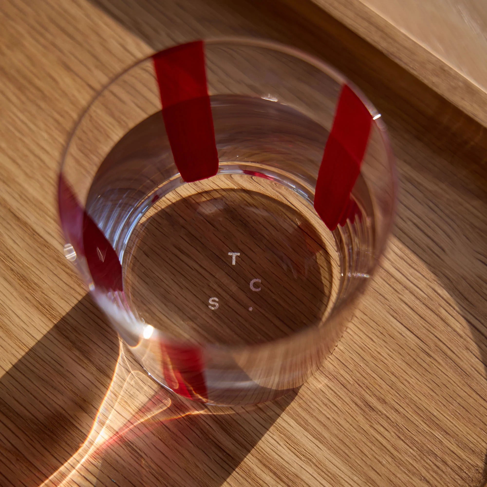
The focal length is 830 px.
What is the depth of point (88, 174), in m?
0.201
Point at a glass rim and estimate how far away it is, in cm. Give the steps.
Pixel: (312, 62)
Opposite edges: (168, 45), (382, 252)
Apparent size = √((382 − 168)² + (252 − 45)²) = 298 px
Physical size ≈ 7.0 cm
Distance = focal length × physical size ÷ apparent size = 830 × 7.0 ÷ 298 = 19.5 cm
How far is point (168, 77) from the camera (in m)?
0.214
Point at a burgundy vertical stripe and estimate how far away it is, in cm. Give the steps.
Pixel: (342, 158)
Opposite edges: (327, 227), (355, 94)
Apparent size = √((355 − 327)² + (227 − 94)²) = 136 px
Physical size ≈ 3.5 cm
Distance = focal length × physical size ÷ apparent size = 830 × 3.5 ÷ 136 = 21.4 cm
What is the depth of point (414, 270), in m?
0.219
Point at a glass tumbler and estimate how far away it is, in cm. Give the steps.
Pixel: (228, 213)
Opposite edges: (225, 403), (230, 38)
Apparent size = √((230 − 225)² + (403 − 38)²) = 365 px
Physical size ≈ 9.7 cm
Distance = focal length × physical size ÷ apparent size = 830 × 9.7 ÷ 365 = 22.1 cm
